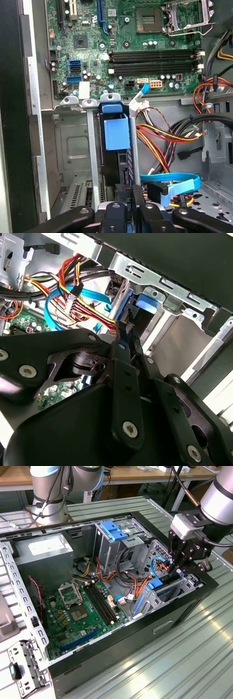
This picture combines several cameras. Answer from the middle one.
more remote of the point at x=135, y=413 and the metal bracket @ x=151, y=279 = the metal bracket @ x=151, y=279
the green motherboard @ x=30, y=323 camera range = 317 millimeters
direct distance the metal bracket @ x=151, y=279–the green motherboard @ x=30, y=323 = 251 millimeters
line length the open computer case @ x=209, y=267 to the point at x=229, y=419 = 400 millimeters
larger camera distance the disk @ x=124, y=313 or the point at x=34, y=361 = the disk @ x=124, y=313
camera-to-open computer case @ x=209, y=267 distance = 120 millimeters
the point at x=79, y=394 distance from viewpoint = 78 millimeters
